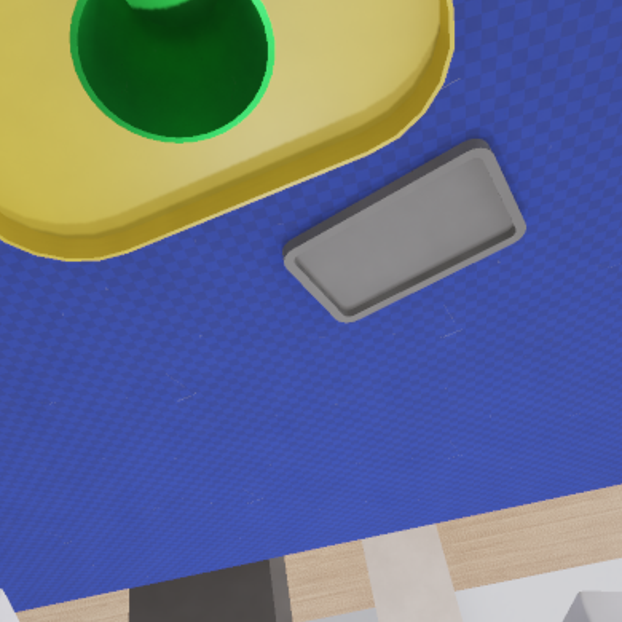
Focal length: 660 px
How far from the camera would you say the tray at (18, 104) is?
36.7 centimetres
Estimate how far from the lens pixel (136, 461) is.
68.3 centimetres
Work out how far the cup at (171, 31) is from the camera's viewpoint.
34.4 centimetres
Distance from pixel (278, 351) to the cup at (171, 31)?
29.7 centimetres
